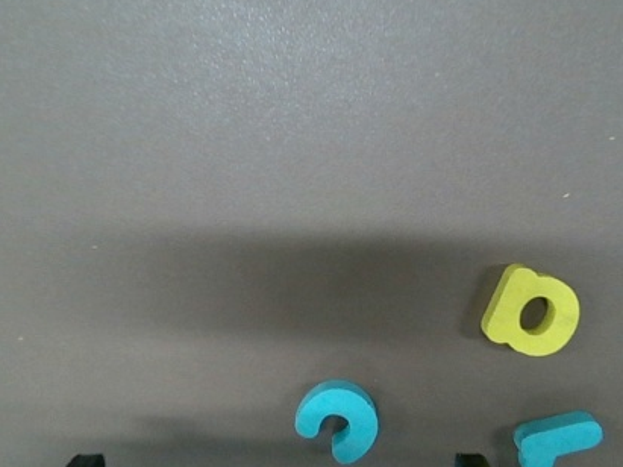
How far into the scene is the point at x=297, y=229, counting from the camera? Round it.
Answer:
I'd say 7 inches.
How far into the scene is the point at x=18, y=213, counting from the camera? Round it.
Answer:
I'd say 7 inches.
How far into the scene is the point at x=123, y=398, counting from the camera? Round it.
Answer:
I'd say 7 inches.
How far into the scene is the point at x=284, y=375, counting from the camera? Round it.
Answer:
I'd say 7 inches.
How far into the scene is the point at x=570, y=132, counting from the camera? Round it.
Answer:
I'd say 7 inches.
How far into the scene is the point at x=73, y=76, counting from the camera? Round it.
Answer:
I'd say 7 inches.
